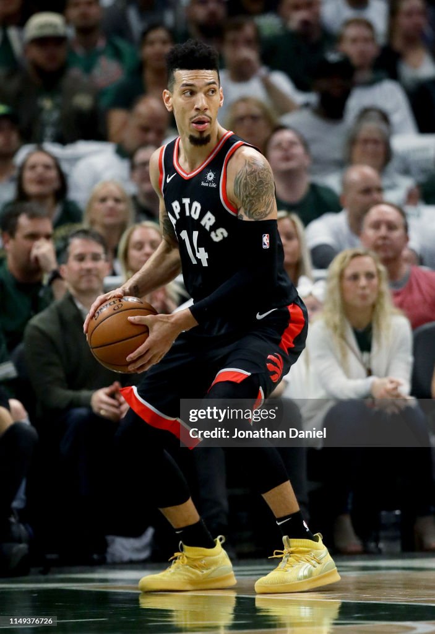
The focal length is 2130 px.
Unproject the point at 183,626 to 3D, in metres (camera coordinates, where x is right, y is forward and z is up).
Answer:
(-0.11, 6.85, -0.99)

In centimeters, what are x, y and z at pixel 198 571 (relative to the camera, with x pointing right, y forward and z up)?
(-9, 990, -118)

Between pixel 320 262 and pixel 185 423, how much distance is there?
7.46 m

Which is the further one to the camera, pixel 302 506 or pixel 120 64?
pixel 120 64

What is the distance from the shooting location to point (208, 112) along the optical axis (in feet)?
30.6

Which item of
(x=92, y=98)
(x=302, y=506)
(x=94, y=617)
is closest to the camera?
(x=94, y=617)

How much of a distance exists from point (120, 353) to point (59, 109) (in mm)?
12318

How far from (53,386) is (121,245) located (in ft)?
6.48

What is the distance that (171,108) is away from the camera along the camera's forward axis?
969cm

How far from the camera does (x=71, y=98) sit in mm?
21141

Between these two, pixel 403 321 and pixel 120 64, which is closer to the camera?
pixel 403 321

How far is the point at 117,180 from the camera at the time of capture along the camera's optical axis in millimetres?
18875

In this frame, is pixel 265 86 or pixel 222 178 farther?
pixel 265 86

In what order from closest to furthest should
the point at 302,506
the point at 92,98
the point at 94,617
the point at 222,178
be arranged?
the point at 94,617 → the point at 222,178 → the point at 302,506 → the point at 92,98

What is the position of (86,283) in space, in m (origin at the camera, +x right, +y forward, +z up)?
(-0.85, 13.93, 0.22)

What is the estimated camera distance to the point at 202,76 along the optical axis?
9383 mm

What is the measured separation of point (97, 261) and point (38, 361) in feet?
3.08

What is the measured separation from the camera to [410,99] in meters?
24.1

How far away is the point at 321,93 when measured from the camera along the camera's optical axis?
21344mm

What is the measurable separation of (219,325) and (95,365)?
4371 mm

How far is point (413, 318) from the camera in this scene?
50.8 feet

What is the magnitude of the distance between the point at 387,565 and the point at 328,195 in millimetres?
7602

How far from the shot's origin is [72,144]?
2106 centimetres
